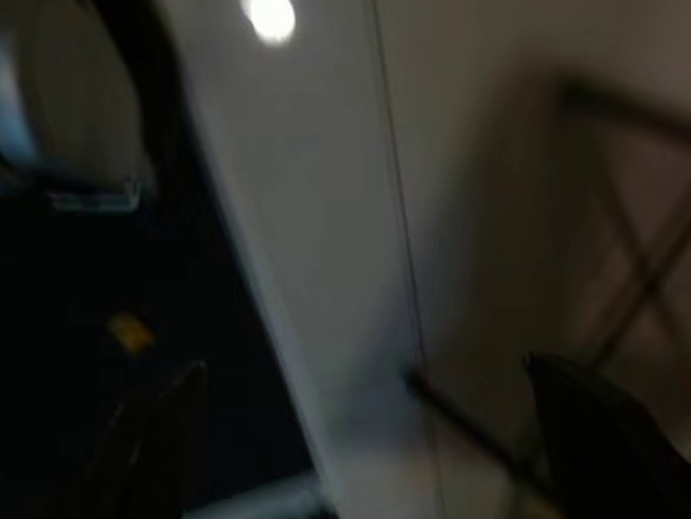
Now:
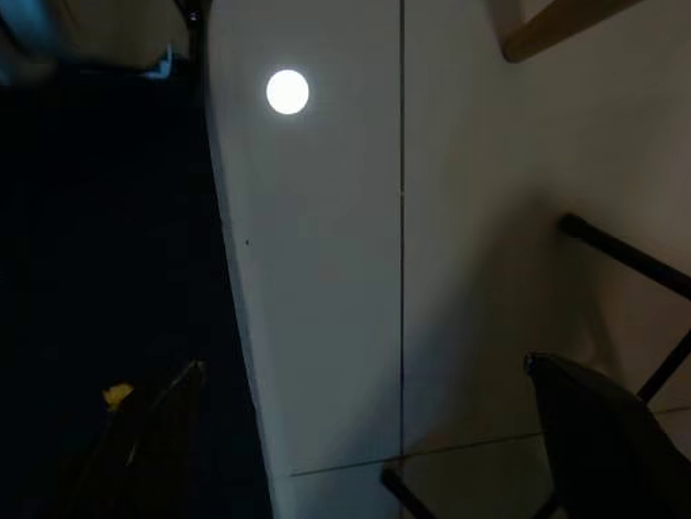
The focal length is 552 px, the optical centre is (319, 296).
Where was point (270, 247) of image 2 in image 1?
[256, 160]
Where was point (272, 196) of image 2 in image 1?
[248, 105]
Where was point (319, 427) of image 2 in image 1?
[335, 339]
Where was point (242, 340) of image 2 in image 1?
[243, 259]
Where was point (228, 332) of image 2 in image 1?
[228, 252]
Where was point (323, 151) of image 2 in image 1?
[294, 48]
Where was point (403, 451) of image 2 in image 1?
[424, 354]
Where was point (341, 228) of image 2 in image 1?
[325, 130]
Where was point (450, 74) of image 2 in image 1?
out of view
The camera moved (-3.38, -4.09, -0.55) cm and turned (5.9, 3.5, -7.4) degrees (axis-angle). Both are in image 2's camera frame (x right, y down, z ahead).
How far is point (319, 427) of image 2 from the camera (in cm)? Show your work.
Same point in image 1: (335, 339)
Lens distortion: small
With the camera's turn undone = (335, 339) rotated by (-5.9, -3.5, 7.4) degrees = (292, 396)
Parallax in y = 396 − 427 = -31 px
Pixels from centre = 396 − 296 = 100 px
Depth = (focal length × move down − pixels from centre × move ahead) / parallax = (552 × (-4.09) − 100 × (-0.55)) / (-31) = (-2257.68 − (-55)) / (-31) = -2202.68 / (-31) = 71.1 cm
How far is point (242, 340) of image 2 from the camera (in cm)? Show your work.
Same point in image 1: (243, 259)
Lens distortion: small
With the camera's turn undone = (243, 259) rotated by (-5.9, -3.5, 7.4) degrees = (210, 304)
Parallax in y = 304 − 340 = -36 px
Pixels from centre = 304 − 296 = 8 px
Depth = (focal length × move down − pixels from centre × move ahead) / parallax = (552 × (-4.09) − 8 × (-0.55)) / (-36) = (-2257.68 − (-4.4)) / (-36) = -2253.28 / (-36) = 62.6 cm
